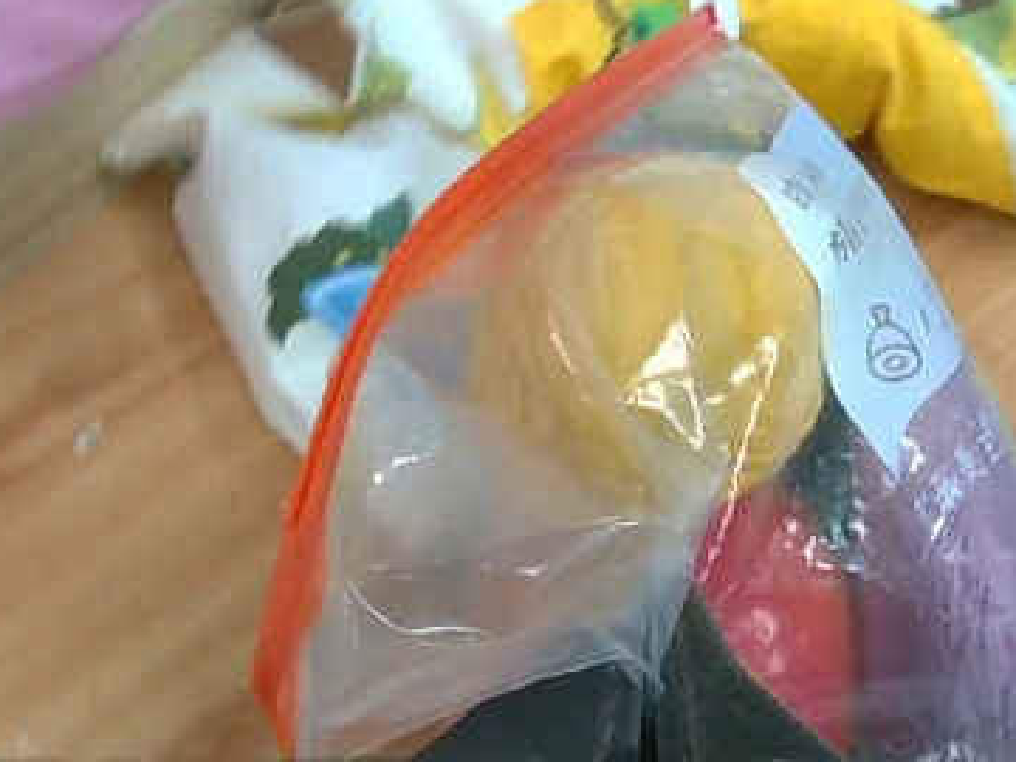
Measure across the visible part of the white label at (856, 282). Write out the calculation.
True size ~ 5.3 cm
Opposite edges: (782, 125), (917, 408)
Size in the image = sqrt((917 - 782)**2 + (408 - 125)**2) = 314 px
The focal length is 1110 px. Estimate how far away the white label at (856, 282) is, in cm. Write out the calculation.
Distance = focal length * true size / size in the image = 1110 * 5.3 / 314 = 18.7 cm
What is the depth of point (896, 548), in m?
0.17
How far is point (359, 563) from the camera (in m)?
0.13
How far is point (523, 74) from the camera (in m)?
0.35
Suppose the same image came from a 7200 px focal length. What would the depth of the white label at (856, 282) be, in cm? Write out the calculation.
Distance = focal length * true size / size in the image = 7200 * 5.3 / 314 = 121.5 cm
